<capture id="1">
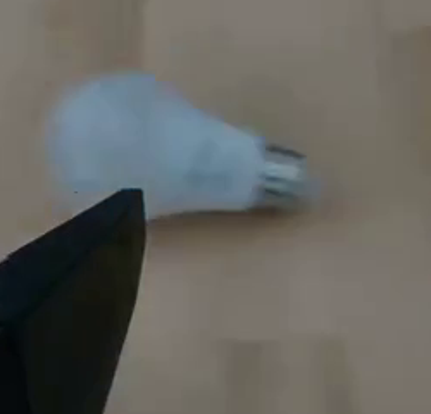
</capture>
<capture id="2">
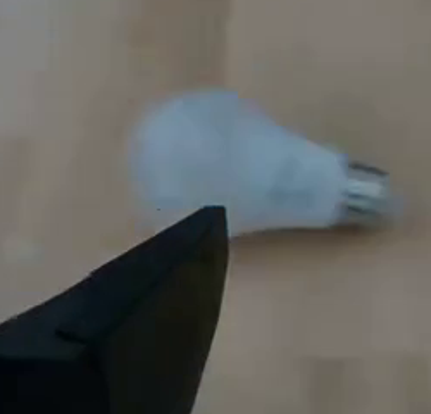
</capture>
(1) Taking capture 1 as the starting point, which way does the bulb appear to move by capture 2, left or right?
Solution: right
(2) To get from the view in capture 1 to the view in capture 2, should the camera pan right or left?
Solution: left
